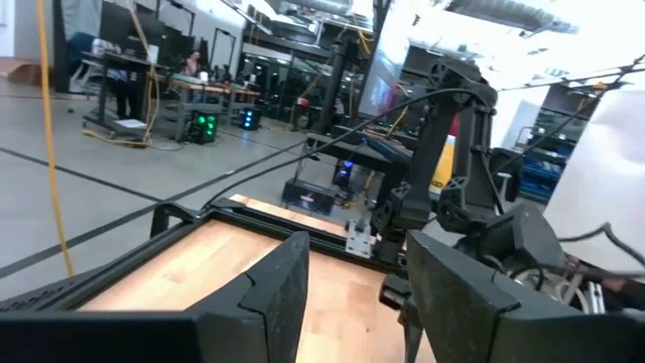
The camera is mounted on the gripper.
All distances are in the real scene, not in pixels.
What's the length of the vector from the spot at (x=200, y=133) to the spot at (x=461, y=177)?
Roughly 4.69 metres.
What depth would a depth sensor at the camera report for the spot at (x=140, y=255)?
Roughly 0.46 metres.
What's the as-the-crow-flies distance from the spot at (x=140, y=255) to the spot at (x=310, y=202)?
Roughly 2.86 metres.
